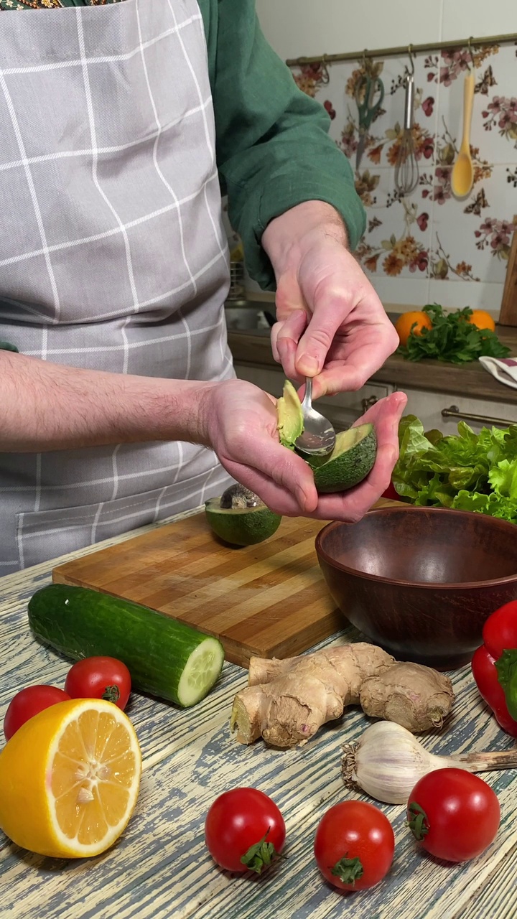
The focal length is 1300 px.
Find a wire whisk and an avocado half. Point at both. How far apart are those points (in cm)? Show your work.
Wire whisk: pixel (406, 146), depth ≈ 217.4 cm
Avocado half: pixel (342, 454), depth ≈ 106.0 cm
Offset in the image plane ≈ 54.9 cm
Depth offset = 217.4 − 106.0 = 111.4 cm
Total distance = √(offset in the image plane² + depth offset²) = √(54.9² + 111.4²) = 124.2 cm
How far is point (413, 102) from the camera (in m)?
2.133
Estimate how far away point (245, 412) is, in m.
1.052
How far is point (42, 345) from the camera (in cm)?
124.7
